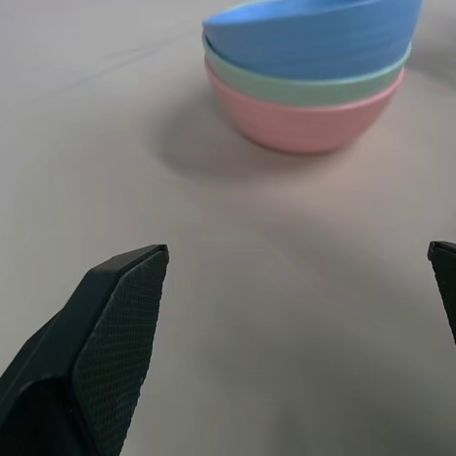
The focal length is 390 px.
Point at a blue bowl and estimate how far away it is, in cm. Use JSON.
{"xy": [347, 32], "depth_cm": 18.7}
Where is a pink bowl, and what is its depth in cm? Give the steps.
Position in the image: (289, 128)
Edge pixels: (222, 105), (380, 112)
Size in pixels = √((380 − 222)² + (112 − 105)²) = 158 px
Actual size ≈ 10.2 cm
Depth = focal length × actual size ÷ size in pixels = 390 × 10.2 ÷ 158 = 25.2 cm
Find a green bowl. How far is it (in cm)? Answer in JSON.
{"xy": [301, 93], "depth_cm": 21.1}
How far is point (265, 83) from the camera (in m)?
0.213
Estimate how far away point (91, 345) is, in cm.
6.1
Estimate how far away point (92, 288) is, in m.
0.071
